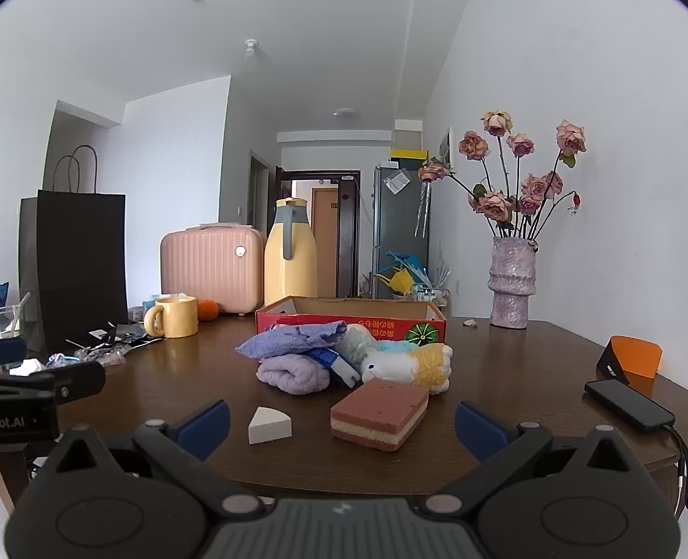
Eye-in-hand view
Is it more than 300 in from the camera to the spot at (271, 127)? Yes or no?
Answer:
No
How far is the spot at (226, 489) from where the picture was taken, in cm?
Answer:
5.6 cm
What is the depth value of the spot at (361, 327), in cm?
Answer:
56.6 cm
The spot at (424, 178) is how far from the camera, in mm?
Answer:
787 mm
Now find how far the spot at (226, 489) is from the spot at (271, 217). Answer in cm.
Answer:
491.6 cm
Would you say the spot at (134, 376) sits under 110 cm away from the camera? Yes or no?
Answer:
Yes
